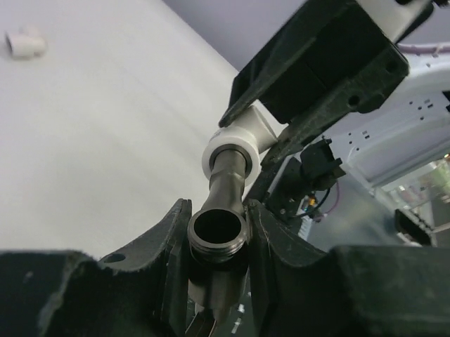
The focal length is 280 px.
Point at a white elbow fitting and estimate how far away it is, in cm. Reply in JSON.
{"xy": [27, 43], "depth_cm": 44.2}
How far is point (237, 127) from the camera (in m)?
0.18
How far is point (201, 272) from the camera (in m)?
0.11
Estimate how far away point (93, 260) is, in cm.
3.7
